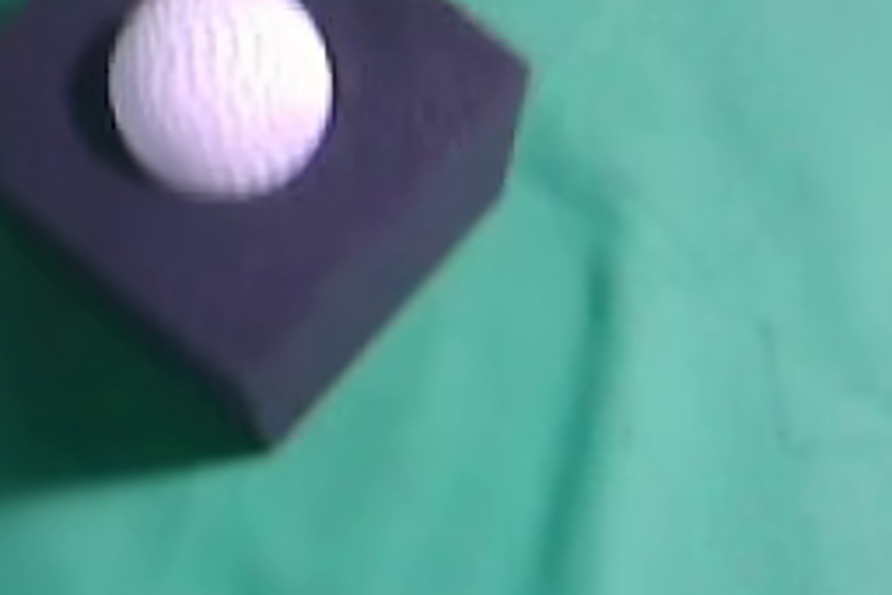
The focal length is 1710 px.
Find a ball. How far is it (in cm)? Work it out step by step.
Pixel: (222, 78)
Edges: (110, 82), (330, 82)
Span in the image = 330 - 110 = 220 px
True span: about 3.9 cm
Depth = focal length * true span / span in the image = 1710 * 3.9 / 220 = 30.3 cm
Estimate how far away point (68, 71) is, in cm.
31.6
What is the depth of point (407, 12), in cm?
31.8
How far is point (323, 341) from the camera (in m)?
0.340
